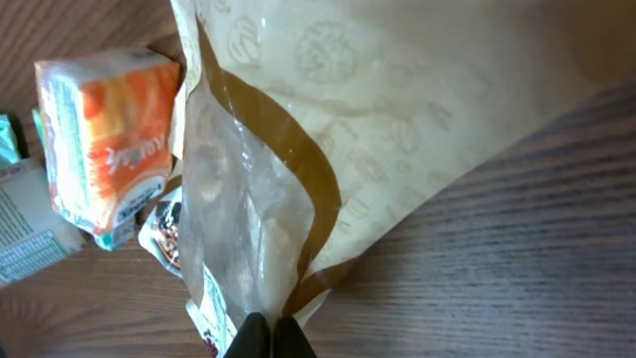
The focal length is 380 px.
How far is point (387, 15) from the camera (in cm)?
11.3
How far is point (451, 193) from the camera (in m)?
0.128
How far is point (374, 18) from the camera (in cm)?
11.4
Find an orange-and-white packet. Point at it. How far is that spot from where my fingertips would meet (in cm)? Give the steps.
Where the fingertips would meet: at (275, 334), depth ≈ 9.5 cm
Orange-and-white packet: at (106, 90), depth ≈ 15.0 cm
Forward = object depth − fingertip depth = 15.0 − 9.5 = 5.5 cm
Right of the fingertips ≈ -6.7 cm
Down from the fingertips ≈ -7.6 cm
Straight-line distance = √(forward² + right² + down²) = √(5.5² + (-6.7)² + (-7.6)²) = 11.5 cm
